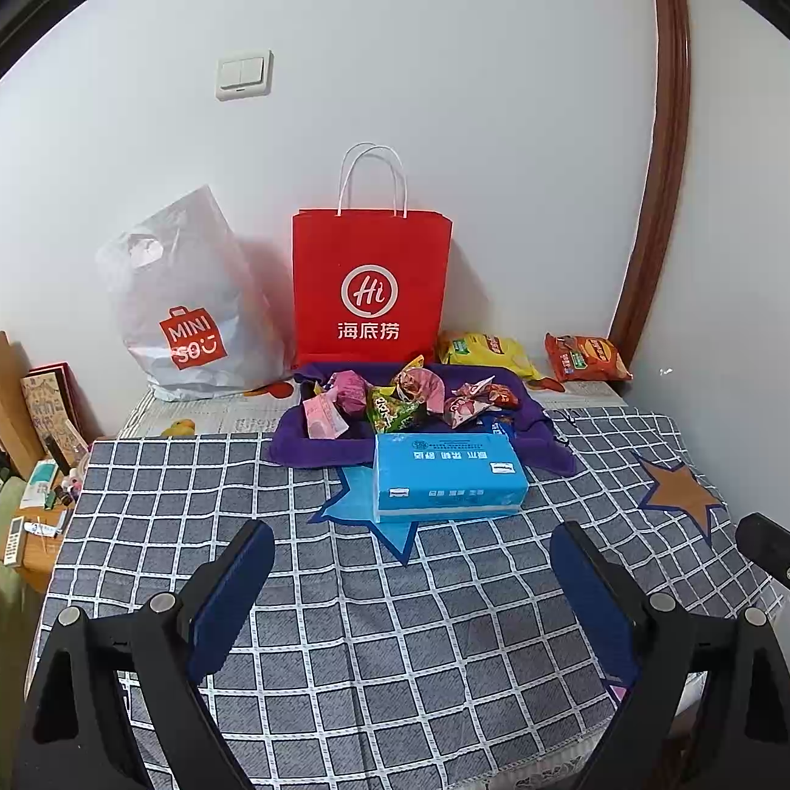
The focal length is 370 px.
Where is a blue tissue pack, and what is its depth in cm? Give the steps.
Location: (426, 476)
Opposite edges: (374, 478), (525, 476)
Span in the image = √((525 − 374)² + (478 − 476)²) = 151 px
Actual span ≈ 15.4 cm
Depth = focal length × actual span / span in the image = 370 × 15.4 / 151 = 37.7 cm
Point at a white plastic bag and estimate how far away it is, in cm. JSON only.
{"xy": [187, 300], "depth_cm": 42.2}
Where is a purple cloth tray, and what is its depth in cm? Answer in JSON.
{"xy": [535, 442], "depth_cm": 45.1}
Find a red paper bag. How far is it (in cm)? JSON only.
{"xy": [369, 270], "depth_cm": 50.6}
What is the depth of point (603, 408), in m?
0.591
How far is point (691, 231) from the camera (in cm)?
51.1
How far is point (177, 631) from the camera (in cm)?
5.9
